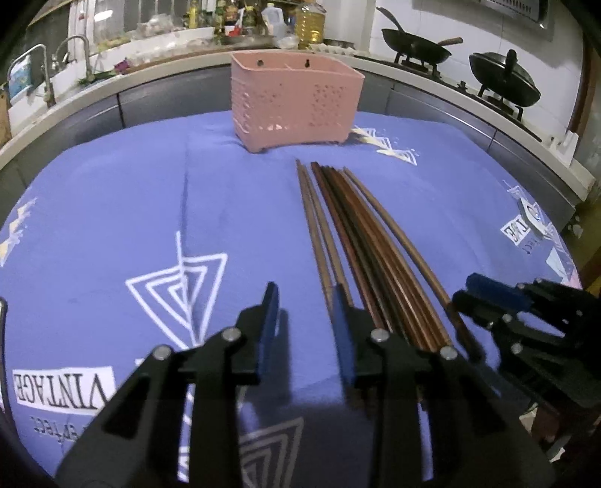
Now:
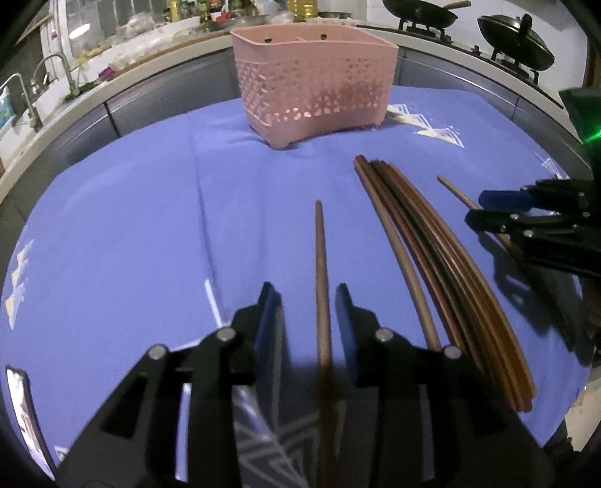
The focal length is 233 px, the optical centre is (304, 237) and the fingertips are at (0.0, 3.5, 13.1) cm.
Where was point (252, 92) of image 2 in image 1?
[238, 106]
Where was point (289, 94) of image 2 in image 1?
[268, 109]
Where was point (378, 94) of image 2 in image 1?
[344, 117]
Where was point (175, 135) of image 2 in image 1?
[173, 134]
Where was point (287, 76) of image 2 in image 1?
[269, 95]
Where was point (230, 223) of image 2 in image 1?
[205, 211]
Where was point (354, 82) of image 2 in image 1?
[325, 105]
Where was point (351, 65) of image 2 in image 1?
[326, 92]
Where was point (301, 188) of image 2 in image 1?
[264, 185]
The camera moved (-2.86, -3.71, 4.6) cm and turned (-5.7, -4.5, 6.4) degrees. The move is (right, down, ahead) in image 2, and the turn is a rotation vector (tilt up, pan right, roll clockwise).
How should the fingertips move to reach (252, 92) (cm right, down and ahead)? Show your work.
Match in image 1: (238, 106)
Lens distortion: too large to triangulate
Depth ≈ 18.4 cm
Right of the camera ≈ -4.9 cm
Down from the camera ≈ -13.6 cm
From the fingertips = (right, down, depth) - fingertips = (-4.9, -13.6, 18.4) - (0.0, 3.5, 13.1) = (-4.9, -17.1, 5.3) cm
Would the fingertips close on that exact spot? no
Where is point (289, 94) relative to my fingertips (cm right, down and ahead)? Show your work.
Match in image 1: (268, 109)
Lens distortion: too large to triangulate
Depth ≈ 17.2 cm
Right of the camera ≈ -1.3 cm
Down from the camera ≈ -12.3 cm
From the fingertips = (right, down, depth) - fingertips = (-1.3, -12.3, 17.2) - (0.0, 3.5, 13.1) = (-1.3, -15.8, 4.1) cm
Would the fingertips close on that exact spot? no
